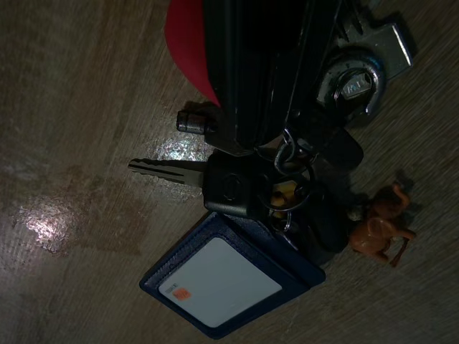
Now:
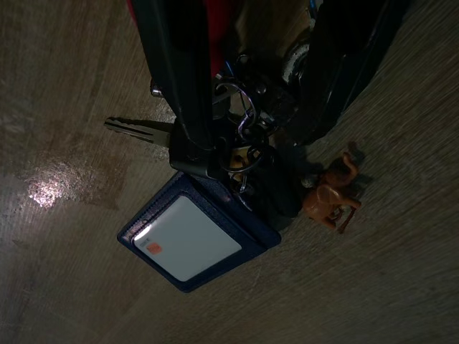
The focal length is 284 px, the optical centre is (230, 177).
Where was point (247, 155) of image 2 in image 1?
[295, 193]
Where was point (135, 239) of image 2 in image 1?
[161, 285]
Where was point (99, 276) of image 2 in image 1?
[116, 327]
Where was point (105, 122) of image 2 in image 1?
[129, 165]
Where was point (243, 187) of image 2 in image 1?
[288, 225]
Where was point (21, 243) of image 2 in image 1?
[28, 296]
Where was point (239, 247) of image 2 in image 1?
[279, 288]
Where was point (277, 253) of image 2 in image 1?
[316, 289]
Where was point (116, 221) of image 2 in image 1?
[138, 267]
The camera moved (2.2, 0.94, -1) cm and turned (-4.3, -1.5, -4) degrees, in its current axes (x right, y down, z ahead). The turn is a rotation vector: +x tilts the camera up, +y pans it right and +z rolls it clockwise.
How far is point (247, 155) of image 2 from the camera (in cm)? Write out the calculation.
In image 1: (295, 193)
Lens distortion: small
Corrected for the turn = (295, 193) rotated by (4.3, 1.5, 4) degrees = (302, 176)
Shift in x = 302 - 247 = 55 px
Pixels from centre = 302 - 230 = 72 px
Depth = (focal length × move right - pixels from centre × move ahead) / shift = (284 × 2.2 - 72 × (-1)) / 55 = (624.8 - (-72)) / 55 = 696.8 / 55 = 12.7 cm
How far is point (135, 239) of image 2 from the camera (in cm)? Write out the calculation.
In image 1: (161, 285)
Lens distortion: small
Corrected for the turn = (161, 285) rotated by (4.3, 1.5, 4) degrees = (164, 256)
Shift in x = 164 - 135 = 29 px
Pixels from centre = 164 - 230 = -66 px
Depth = (focal length × move right - pixels from centre × move ahead) / shift = (284 × 2.2 - (-66) × (-1)) / 29 = (624.8 - 66) / 29 = 558.8 / 29 = 19.3 cm
